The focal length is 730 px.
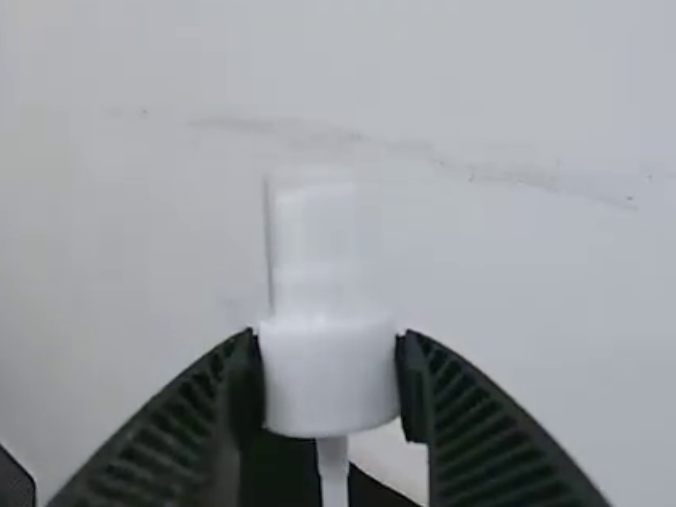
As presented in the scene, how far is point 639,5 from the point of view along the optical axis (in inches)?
14.30

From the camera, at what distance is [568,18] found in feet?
1.28

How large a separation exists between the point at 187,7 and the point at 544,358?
0.41 metres

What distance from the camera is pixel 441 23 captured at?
1.467 feet

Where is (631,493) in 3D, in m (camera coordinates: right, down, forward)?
(0.163, 0.133, 0.407)

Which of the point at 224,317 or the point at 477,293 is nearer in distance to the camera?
the point at 477,293

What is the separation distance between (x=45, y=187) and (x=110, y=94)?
0.20 m

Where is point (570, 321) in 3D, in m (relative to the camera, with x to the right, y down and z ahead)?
(0.135, 0.039, 0.421)

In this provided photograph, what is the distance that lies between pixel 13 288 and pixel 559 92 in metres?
0.81

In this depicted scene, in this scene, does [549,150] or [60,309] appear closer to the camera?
[549,150]

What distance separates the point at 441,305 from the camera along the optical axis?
488mm

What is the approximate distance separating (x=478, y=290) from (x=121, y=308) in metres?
0.46

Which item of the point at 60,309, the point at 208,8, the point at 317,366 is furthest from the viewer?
the point at 60,309

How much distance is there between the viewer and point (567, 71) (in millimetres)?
398

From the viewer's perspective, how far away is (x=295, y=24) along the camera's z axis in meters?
0.53

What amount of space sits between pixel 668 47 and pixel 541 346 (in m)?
0.18

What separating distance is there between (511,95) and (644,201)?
10.0 centimetres

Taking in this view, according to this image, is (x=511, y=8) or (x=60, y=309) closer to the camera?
(x=511, y=8)

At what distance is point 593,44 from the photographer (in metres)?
0.39

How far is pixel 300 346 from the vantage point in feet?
0.44

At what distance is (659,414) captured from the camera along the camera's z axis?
0.39 m

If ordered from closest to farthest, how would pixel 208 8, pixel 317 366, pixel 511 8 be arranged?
pixel 317 366 → pixel 511 8 → pixel 208 8

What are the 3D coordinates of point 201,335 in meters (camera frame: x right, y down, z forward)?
(-0.126, 0.076, 0.690)
